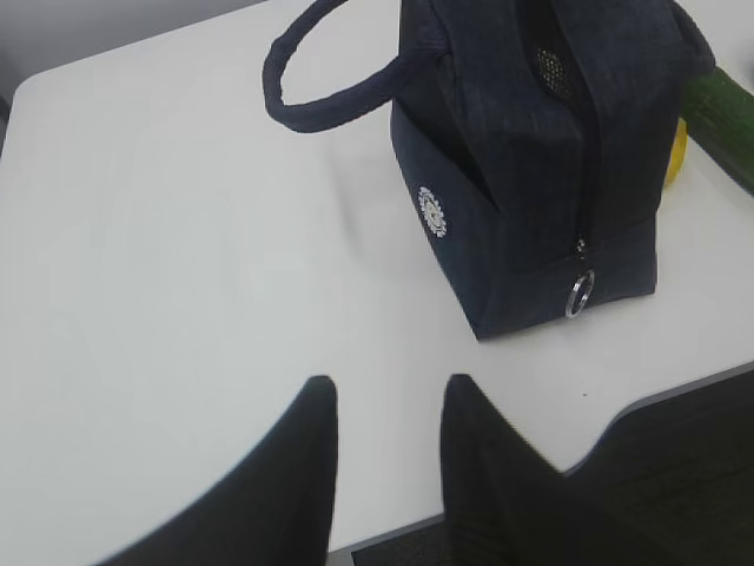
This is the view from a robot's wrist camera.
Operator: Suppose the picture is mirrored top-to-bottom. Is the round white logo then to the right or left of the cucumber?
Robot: left
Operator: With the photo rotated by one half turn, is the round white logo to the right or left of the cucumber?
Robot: right
